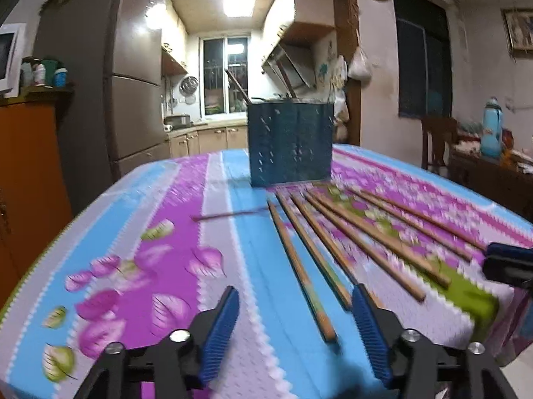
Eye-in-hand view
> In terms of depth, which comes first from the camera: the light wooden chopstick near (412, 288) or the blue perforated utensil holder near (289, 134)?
The light wooden chopstick.
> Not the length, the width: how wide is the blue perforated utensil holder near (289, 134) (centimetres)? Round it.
14 centimetres.
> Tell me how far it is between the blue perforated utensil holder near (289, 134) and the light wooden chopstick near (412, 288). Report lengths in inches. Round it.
11 inches.
